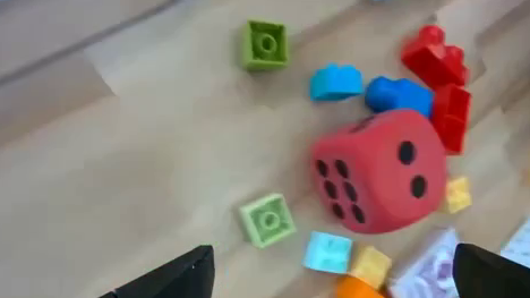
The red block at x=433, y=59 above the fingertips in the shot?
Yes.
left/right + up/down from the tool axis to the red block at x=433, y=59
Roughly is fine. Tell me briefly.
Roughly 11 centimeters to the right and 6 centimeters up.
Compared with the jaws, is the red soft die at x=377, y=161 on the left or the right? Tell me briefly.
Pretty sure it's right.
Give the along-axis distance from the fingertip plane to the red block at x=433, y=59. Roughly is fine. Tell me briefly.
27 centimeters forward.
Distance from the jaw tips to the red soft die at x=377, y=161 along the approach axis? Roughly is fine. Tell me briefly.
About 15 centimeters, forward only.
